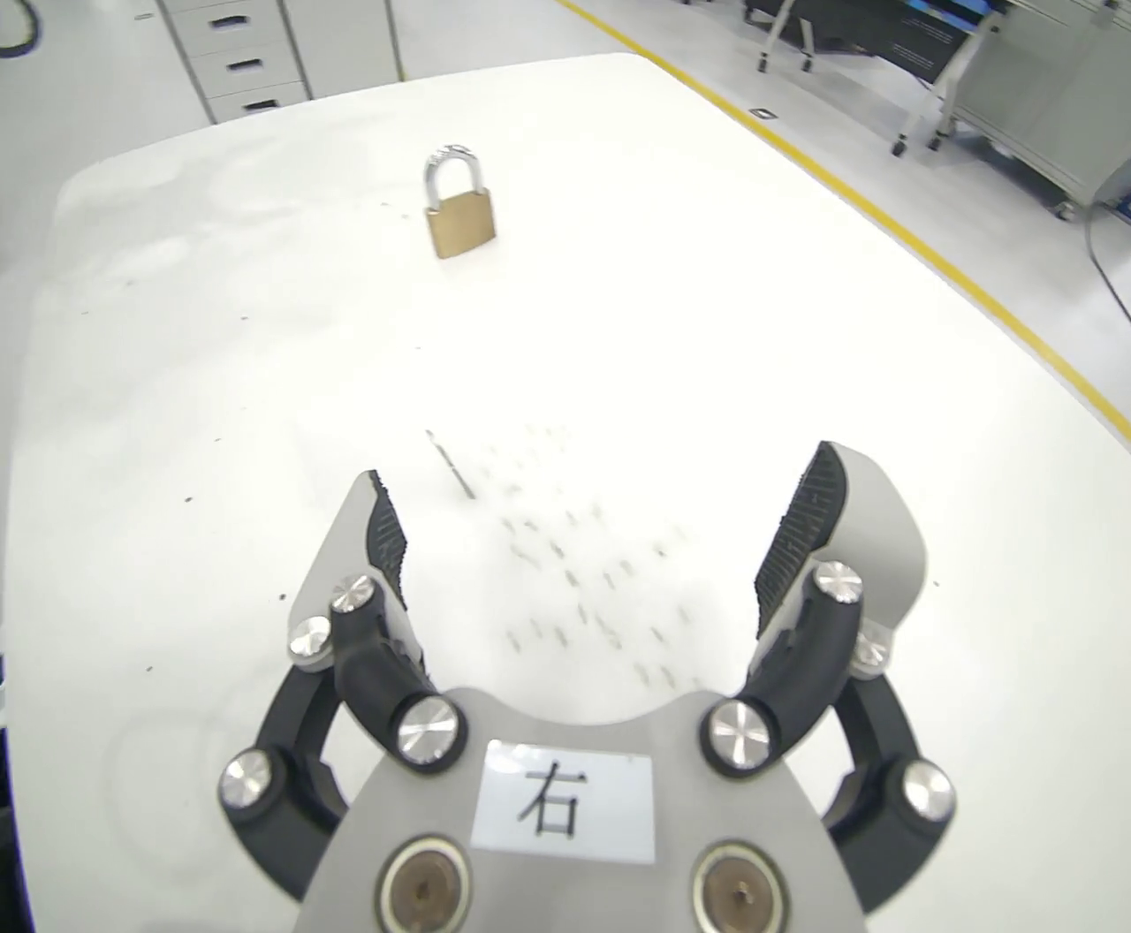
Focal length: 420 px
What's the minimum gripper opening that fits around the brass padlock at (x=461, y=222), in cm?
4.1 centimeters.
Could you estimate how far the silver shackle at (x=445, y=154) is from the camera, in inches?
9.7 inches.
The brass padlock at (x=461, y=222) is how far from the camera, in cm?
27.4 centimeters.
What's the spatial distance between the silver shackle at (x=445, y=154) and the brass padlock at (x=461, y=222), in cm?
3.9 centimeters.
